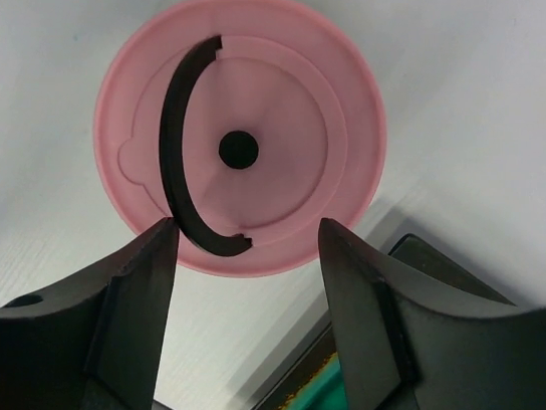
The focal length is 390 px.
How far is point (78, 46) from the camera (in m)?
0.22
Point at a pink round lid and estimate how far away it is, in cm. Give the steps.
Pixel: (289, 81)
Opposite edges: (94, 134), (384, 134)
Apparent size = 384 - 94 = 290 px
Physical size ≈ 11.8 cm
Distance = focal length × physical size / apparent size = 390 × 11.8 / 290 = 15.9 cm
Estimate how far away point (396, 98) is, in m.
0.23
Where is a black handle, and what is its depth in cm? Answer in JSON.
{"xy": [202, 55], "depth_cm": 14.5}
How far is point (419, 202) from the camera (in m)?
0.25
